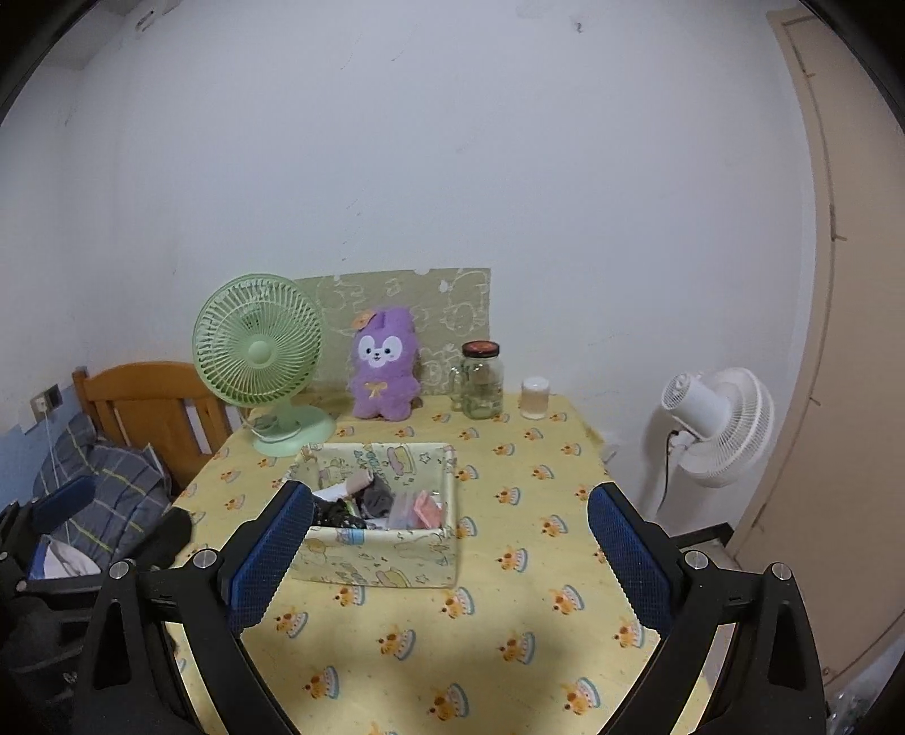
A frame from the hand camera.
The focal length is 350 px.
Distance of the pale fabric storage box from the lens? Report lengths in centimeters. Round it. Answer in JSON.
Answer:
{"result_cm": 31}
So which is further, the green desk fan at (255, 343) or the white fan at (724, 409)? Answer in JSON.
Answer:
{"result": "white fan"}
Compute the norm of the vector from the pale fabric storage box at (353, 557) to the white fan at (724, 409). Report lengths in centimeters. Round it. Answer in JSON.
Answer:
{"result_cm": 76}
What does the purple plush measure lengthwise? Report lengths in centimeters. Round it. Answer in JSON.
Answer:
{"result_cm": 22}
